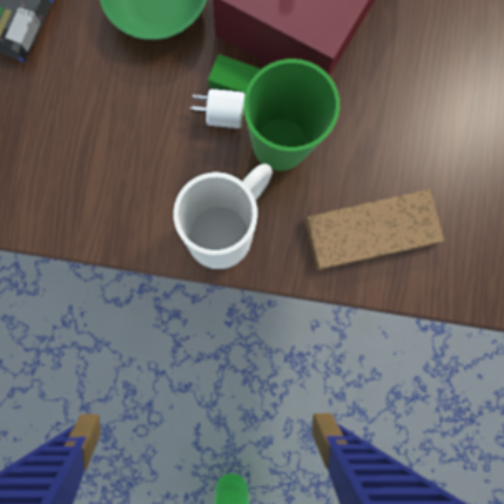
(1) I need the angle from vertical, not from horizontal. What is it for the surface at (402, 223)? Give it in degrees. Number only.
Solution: 90
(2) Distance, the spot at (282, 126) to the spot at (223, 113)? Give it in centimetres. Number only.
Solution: 6.6
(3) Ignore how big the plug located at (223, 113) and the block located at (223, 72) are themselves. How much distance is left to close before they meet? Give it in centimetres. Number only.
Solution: 0.5
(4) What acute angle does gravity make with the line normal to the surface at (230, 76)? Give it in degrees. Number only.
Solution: 0
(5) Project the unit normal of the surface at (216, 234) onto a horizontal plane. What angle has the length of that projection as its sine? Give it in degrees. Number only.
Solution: 0
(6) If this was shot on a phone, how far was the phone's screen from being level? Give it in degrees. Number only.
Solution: 9
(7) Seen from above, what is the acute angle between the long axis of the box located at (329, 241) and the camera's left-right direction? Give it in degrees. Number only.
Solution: 13
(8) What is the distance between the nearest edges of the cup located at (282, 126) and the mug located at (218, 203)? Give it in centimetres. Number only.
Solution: 1.2
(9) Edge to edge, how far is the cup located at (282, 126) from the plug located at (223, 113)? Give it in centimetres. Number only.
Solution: 1.2
